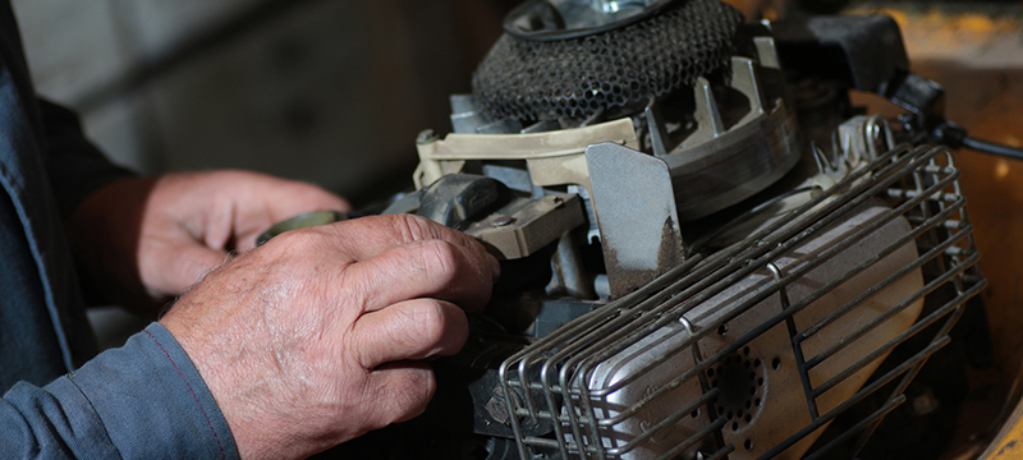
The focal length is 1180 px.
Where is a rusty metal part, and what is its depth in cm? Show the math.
Pixel: (633, 215)
Opposite edges: (620, 146), (646, 283)
Apparent size = sqrt((646 - 620)**2 + (283 - 146)**2) = 139 px
Physical size ~ 7.3 cm
Depth = focal length * physical size / apparent size = 1180 * 7.3 / 139 = 62.0 cm
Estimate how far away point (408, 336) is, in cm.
58.0
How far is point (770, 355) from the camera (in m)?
0.599
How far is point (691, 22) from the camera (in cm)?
69.9
